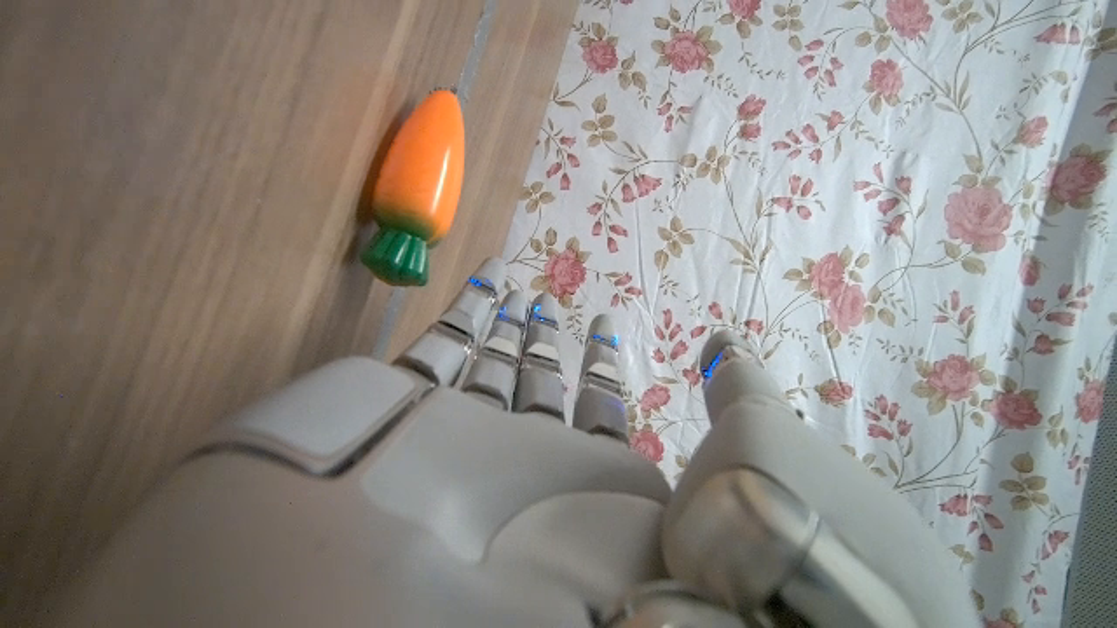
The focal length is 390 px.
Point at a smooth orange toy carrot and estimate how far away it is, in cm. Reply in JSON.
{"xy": [416, 191], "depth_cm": 17.8}
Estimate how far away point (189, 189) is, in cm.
10.5
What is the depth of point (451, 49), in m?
0.23
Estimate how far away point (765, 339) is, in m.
0.53
